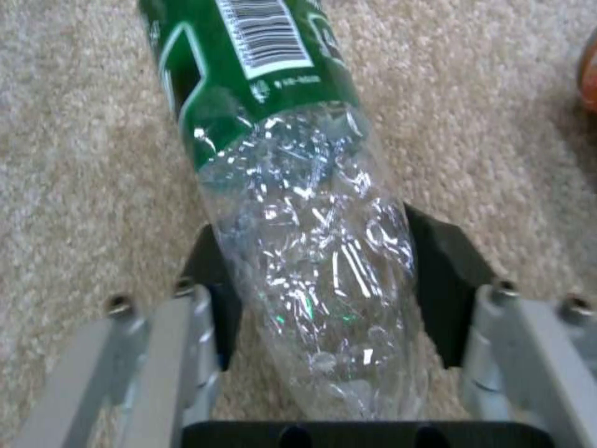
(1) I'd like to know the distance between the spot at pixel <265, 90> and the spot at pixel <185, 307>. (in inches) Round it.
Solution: My estimate is 2 inches.
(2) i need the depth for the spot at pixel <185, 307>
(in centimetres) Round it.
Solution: About 8 centimetres.
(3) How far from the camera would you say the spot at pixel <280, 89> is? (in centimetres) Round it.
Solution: It's roughly 9 centimetres from the lens.
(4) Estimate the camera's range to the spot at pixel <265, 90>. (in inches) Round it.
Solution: Somewhere near 4 inches.
